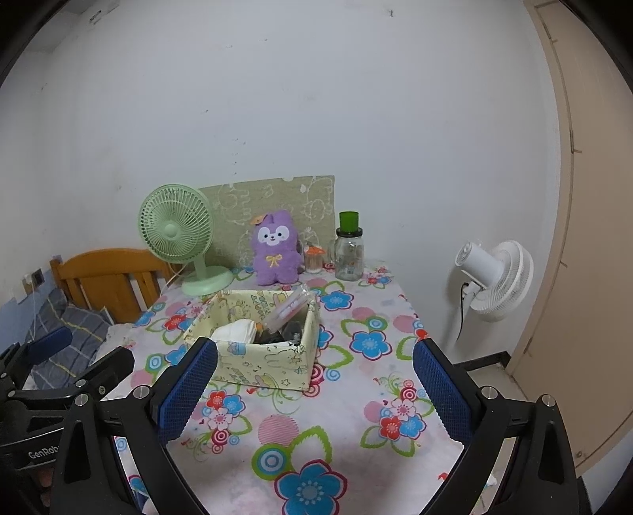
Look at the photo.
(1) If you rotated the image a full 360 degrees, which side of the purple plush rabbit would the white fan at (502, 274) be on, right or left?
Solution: Right.
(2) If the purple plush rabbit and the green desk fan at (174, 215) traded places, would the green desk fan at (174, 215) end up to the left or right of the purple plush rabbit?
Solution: Right.
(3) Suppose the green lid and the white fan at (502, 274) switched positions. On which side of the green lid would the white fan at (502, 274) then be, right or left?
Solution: Left.
